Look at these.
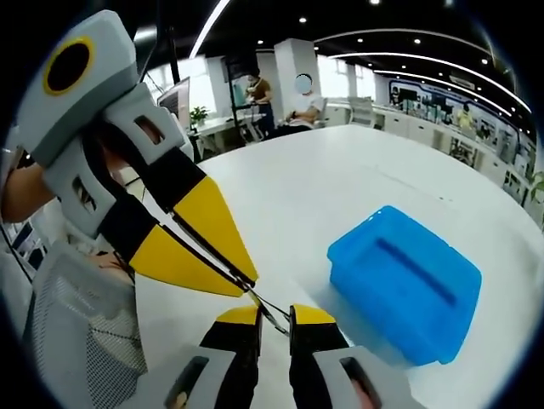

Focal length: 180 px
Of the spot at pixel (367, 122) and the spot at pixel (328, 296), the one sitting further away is the spot at pixel (367, 122).
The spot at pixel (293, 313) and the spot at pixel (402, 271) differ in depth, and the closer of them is the spot at pixel (293, 313).
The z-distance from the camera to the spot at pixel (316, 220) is 27.9 cm.
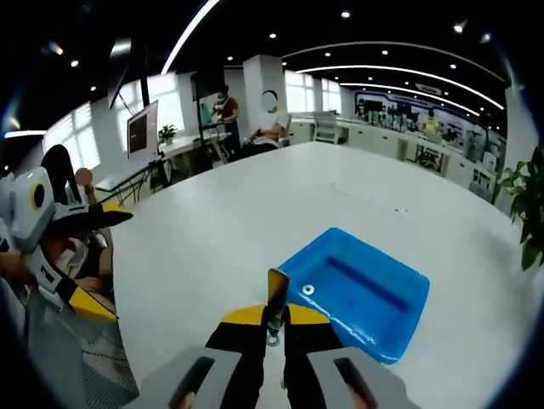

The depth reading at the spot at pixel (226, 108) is 201.9 cm.
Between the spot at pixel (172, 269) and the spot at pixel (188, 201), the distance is 26.5 cm.
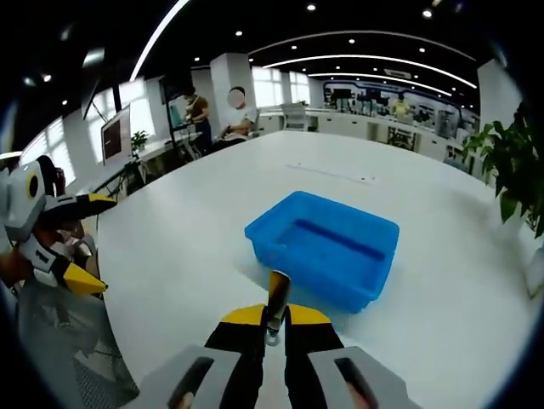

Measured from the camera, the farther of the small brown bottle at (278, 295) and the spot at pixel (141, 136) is the spot at pixel (141, 136).
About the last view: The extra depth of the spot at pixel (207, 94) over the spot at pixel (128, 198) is 283.6 cm.
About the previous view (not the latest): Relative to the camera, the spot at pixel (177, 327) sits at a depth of 18.4 cm.
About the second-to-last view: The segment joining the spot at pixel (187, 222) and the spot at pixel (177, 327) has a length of 26.0 cm.
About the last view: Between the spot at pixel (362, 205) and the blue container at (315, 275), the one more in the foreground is the blue container at (315, 275).
